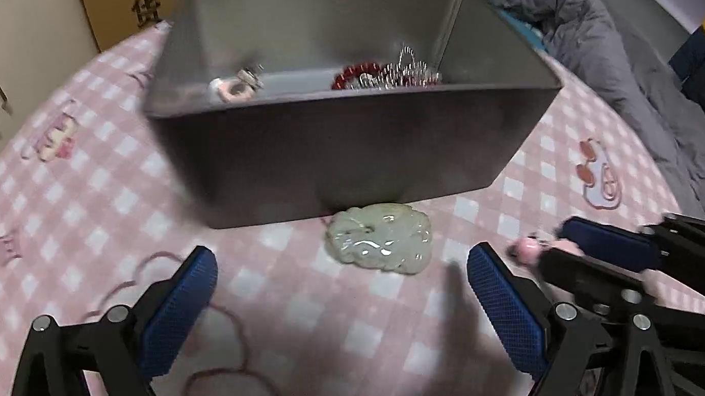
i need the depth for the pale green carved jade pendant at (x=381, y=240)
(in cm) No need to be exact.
about 12 cm
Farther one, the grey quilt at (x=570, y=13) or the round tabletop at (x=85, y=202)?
the grey quilt
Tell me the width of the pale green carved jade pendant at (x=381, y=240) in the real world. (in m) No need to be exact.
about 0.03 m
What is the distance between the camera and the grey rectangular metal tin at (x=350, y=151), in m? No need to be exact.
about 0.10 m
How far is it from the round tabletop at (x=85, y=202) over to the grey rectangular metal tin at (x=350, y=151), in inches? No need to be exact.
about 5 in
